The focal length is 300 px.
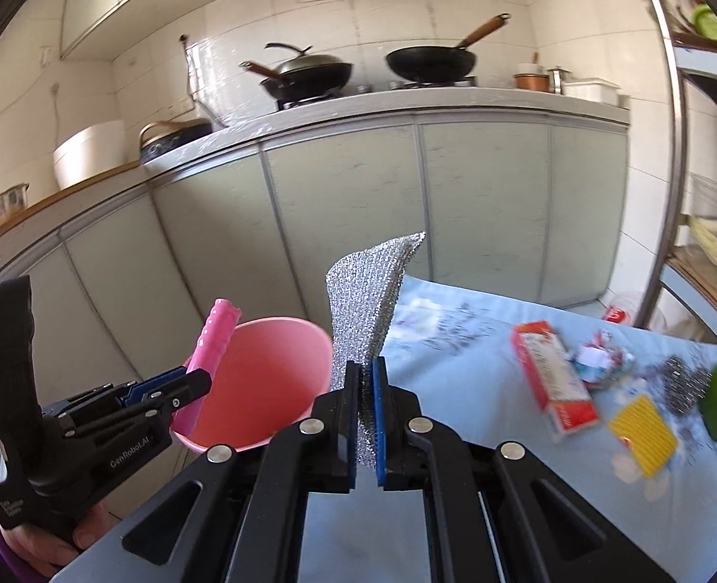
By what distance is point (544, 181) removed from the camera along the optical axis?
0.70m

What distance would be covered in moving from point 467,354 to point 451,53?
34.10 inches

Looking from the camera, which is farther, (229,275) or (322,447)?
(229,275)

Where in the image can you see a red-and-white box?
(554,374)

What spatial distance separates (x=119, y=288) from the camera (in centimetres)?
56.8

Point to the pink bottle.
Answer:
[215, 340]

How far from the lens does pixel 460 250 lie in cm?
83.0

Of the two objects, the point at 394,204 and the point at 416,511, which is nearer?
the point at 416,511

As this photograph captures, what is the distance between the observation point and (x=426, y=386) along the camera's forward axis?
28.6cm

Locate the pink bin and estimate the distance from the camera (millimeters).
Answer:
(266, 384), 447 millimeters

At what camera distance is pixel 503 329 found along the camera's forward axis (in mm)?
318

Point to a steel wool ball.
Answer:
(682,388)

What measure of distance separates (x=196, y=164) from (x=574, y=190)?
3.665 feet

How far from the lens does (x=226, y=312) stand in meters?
0.21

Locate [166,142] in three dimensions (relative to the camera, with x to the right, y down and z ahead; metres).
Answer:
(-0.611, -0.472, 0.718)

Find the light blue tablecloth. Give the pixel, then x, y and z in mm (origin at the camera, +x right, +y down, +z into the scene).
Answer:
[459,408], at (95, 110, 255)

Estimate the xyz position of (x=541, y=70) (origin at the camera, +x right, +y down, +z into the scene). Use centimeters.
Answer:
(75.1, -91.5, 79.9)

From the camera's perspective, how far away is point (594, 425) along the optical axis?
19.2 centimetres

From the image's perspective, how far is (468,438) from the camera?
0.23 m

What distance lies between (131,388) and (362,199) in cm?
69.2

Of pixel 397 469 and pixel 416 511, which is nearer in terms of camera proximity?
pixel 397 469

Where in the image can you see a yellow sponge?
[644, 430]

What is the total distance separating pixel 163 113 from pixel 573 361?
1.68 m
